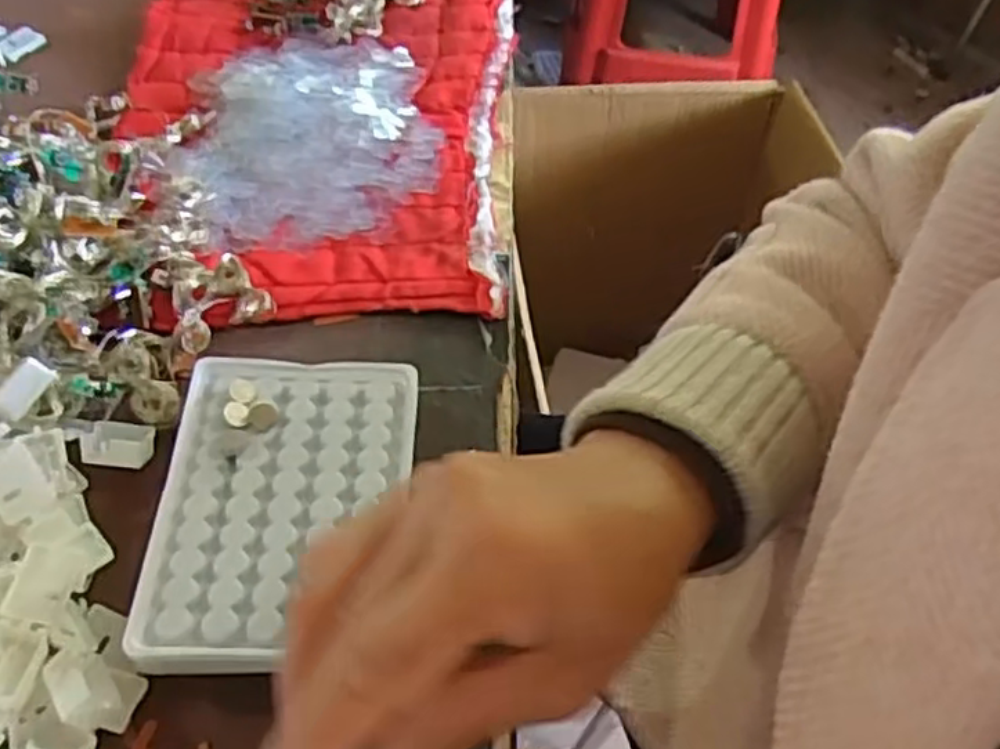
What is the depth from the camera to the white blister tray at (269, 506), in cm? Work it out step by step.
Edges: (317, 363), (234, 675)
Actual size across the line of sight ≈ 12.8 cm
Apparent size = √((317 - 234)² + (675 - 363)²) = 323 px
Focal length ≈ 890 px
Depth = focal length × actual size / apparent size = 890 × 12.8 / 323 = 35.3 cm
